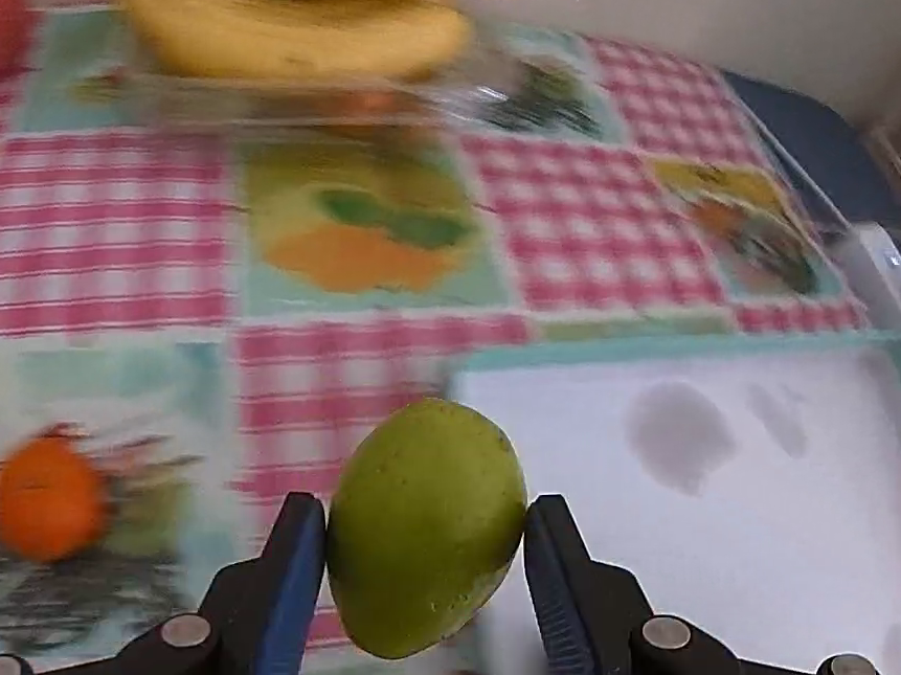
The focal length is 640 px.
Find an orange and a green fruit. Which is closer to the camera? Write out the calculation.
Orange: at (48, 493), depth ≈ 17.1 cm
Green fruit: at (432, 502), depth ≈ 10.4 cm
Depths: 10.4 < 17.1
Closer: green fruit
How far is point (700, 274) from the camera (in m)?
0.32
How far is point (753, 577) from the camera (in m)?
0.24
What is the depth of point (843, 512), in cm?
26.7
